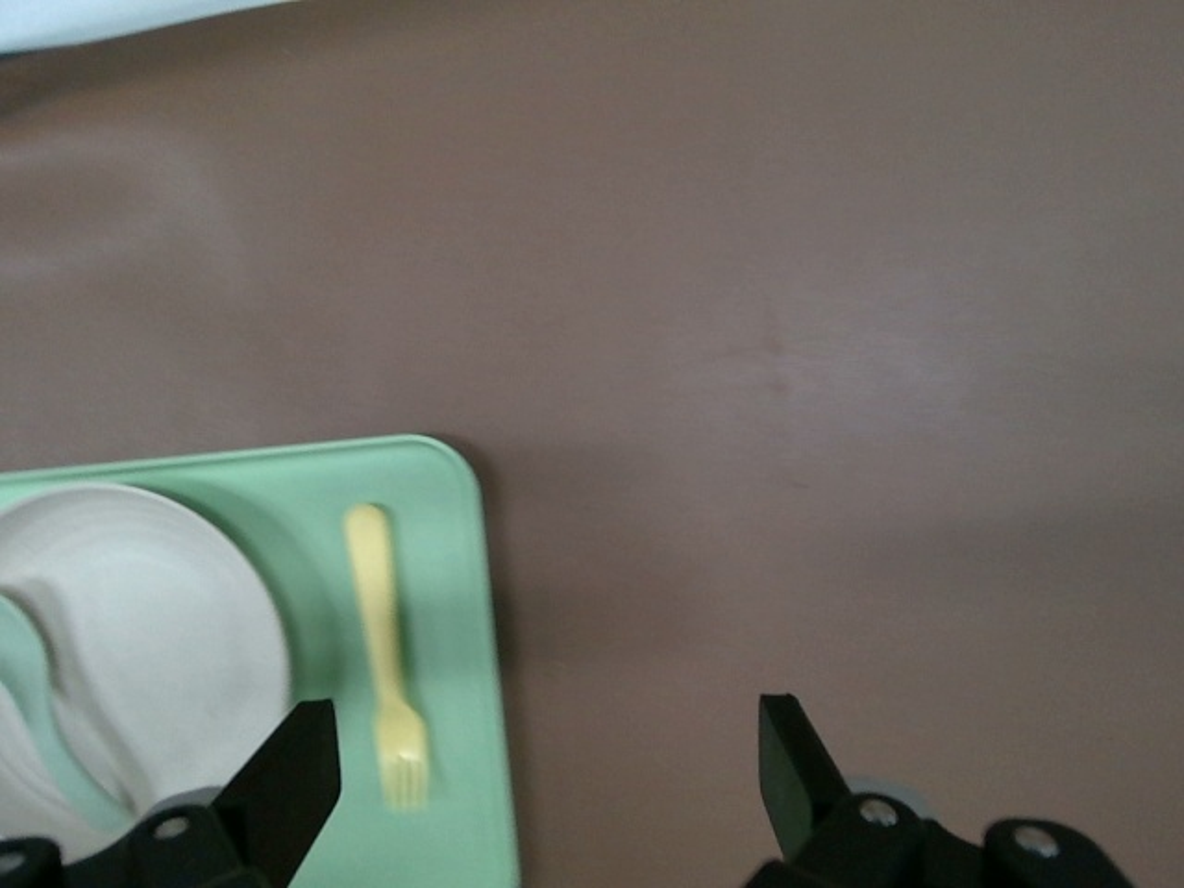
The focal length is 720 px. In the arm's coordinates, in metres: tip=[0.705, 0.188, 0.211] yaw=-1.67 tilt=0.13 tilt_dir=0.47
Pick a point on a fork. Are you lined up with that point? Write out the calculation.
Fork: pixel (387, 650)
Going straight down, the gripper lands at: (600, 558)
Offset right in the picture: about -0.111 m
Offset up in the picture: about -0.047 m
Picture right, in the arm's axes = (cos(yaw), sin(yaw)) = (cos(-1.67), sin(-1.67)) = (-0.099, -0.995)
Picture up, in the arm's axes = (-sin(yaw), cos(yaw)) = (0.995, -0.099)
Move = offset right * picture right + offset up * picture up = -0.111 * (-0.099, -0.995) + (-0.047) * (0.995, -0.099) = (-0.036, 0.115) m
New position = tip + move = (0.705, 0.188) + (-0.036, 0.115) = (0.669, 0.303) m
Length of the move = sqrt((-0.036)^2 + 0.115^2) = 0.121 m
Lined up (within 0.02 m)? 0.121 >= 0.02, so no
